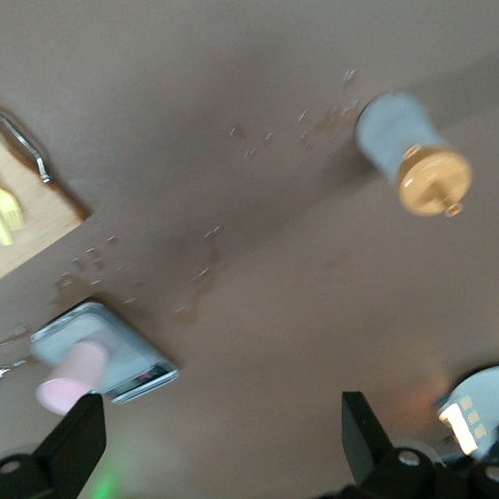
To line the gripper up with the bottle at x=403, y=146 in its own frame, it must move 5.1 inches up.
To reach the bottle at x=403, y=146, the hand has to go right.
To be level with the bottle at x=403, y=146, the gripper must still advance 7.8 inches.
